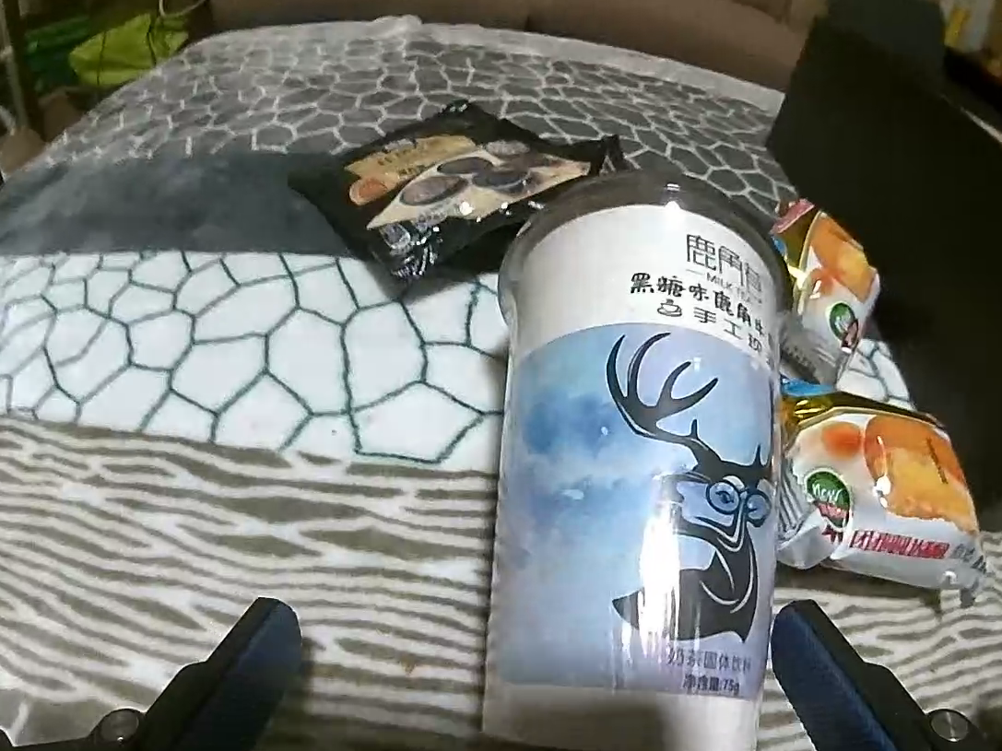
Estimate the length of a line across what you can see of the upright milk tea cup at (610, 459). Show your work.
Actual span ≈ 5.8 cm
Opposite edges: (501, 455), (779, 467)
Span in the image = √((779 - 501)² + (467 - 455)²) = 278 px
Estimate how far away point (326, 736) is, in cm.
11.4
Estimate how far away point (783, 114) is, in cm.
33.5
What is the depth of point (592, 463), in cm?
10.3
